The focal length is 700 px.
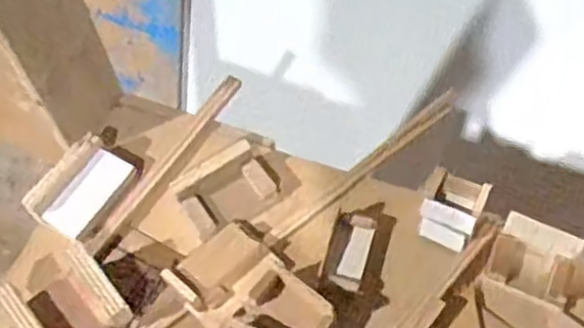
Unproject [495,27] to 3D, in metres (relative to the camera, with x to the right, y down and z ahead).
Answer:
(0.351, -0.235, 1.168)

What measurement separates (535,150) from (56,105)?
81.4 cm

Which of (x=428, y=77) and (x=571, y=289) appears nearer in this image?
(x=571, y=289)

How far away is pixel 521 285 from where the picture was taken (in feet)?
2.211

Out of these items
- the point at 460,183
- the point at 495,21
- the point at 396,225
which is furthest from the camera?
the point at 495,21

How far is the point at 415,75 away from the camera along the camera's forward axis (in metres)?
1.276

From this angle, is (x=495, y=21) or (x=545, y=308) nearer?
(x=545, y=308)

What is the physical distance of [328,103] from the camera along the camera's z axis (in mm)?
1343

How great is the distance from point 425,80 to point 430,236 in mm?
626

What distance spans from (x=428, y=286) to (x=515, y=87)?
0.624 metres

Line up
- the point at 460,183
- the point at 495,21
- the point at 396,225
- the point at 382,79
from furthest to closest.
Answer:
the point at 382,79 → the point at 495,21 → the point at 396,225 → the point at 460,183

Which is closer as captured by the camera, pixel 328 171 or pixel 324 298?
pixel 324 298

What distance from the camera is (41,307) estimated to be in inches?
27.03

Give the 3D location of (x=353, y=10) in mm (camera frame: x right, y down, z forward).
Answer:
(115, -284, 1278)

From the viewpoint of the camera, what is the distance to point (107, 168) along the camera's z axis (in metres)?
0.765

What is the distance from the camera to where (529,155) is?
1202mm

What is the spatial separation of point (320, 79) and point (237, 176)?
24.91 inches

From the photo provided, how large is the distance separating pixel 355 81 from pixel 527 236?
69.8 cm

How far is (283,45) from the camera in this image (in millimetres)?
1332

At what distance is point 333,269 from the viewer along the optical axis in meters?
0.693

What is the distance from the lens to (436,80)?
1228 millimetres

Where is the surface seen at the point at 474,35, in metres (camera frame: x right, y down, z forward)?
(0.315, -0.223, 1.178)

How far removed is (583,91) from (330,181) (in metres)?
0.598
